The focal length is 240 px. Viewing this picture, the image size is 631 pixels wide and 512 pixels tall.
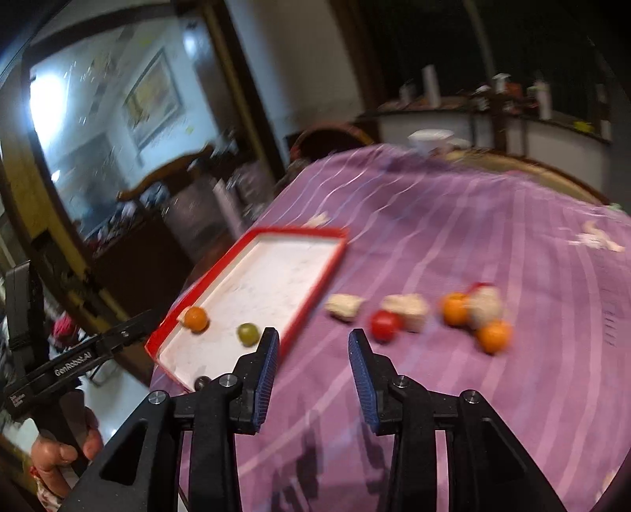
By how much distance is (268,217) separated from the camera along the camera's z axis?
53.9 cm

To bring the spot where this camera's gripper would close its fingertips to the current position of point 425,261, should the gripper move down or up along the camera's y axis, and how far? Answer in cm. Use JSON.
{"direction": "up", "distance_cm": 5.0}

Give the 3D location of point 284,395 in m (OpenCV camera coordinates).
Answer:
(-0.026, 0.121, 0.213)

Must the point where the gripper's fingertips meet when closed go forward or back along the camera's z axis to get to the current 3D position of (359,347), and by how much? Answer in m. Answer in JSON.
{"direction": "back", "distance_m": 0.025}

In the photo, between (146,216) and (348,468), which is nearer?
(348,468)

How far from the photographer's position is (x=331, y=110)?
4.897 feet

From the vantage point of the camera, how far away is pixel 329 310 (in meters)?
0.266

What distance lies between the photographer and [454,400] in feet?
0.216

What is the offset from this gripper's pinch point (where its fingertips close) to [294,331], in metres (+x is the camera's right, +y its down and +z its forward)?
(-0.019, 0.026, 0.120)

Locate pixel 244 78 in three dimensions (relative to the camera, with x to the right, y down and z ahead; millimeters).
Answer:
(-487, -1393, 1292)

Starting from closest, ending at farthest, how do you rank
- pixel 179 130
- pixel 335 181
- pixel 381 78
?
pixel 335 181 < pixel 179 130 < pixel 381 78

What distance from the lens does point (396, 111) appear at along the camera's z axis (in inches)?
49.86

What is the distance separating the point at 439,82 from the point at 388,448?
1791mm

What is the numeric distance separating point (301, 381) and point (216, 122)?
181.3 cm

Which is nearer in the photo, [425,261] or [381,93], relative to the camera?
[425,261]

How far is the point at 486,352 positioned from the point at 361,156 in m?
0.507

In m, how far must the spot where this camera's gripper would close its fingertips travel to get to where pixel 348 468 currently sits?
0.124

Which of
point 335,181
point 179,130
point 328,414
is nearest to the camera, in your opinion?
point 328,414

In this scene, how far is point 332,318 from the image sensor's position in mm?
273

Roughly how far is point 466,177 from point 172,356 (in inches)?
26.25

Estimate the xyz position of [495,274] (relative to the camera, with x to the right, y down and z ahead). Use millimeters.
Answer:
(229, 4, 239)

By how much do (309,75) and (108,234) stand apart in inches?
65.95

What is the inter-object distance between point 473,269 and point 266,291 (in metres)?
0.284

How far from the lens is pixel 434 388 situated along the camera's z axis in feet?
0.572

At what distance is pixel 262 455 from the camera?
0.167 m

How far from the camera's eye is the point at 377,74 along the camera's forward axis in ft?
3.975
